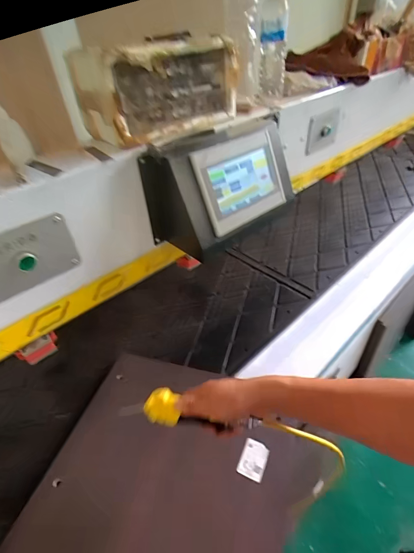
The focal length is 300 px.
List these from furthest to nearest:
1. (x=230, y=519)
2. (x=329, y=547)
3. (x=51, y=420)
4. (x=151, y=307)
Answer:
(x=329, y=547) > (x=151, y=307) > (x=51, y=420) > (x=230, y=519)

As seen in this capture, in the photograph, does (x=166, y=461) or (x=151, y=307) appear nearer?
(x=166, y=461)

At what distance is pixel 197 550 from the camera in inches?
18.68

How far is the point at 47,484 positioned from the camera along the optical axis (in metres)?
0.52

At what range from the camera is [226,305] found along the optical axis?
2.869 ft

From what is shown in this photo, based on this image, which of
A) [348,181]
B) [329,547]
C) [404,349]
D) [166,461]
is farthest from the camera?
[404,349]

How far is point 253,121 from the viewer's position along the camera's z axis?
0.62 m

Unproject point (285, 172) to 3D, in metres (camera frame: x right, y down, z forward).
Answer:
(0.213, -0.281, 0.805)

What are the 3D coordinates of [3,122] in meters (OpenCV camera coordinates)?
(-0.306, -0.231, 0.449)

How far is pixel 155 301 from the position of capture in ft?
2.86

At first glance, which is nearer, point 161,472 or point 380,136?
point 161,472

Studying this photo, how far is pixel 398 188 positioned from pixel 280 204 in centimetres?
106.9

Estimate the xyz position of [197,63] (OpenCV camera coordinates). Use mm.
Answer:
(-17, -367, 514)

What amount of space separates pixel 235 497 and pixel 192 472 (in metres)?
0.09

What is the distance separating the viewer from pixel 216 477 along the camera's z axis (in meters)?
0.54

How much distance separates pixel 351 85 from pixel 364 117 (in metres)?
0.17

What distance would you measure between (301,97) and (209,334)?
0.64 m

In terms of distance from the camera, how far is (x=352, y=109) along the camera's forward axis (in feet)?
2.93

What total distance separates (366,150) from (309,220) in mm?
318

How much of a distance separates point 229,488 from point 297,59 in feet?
3.31

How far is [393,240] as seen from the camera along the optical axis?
109.5cm

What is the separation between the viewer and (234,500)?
519 mm

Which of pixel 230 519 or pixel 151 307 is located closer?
pixel 230 519
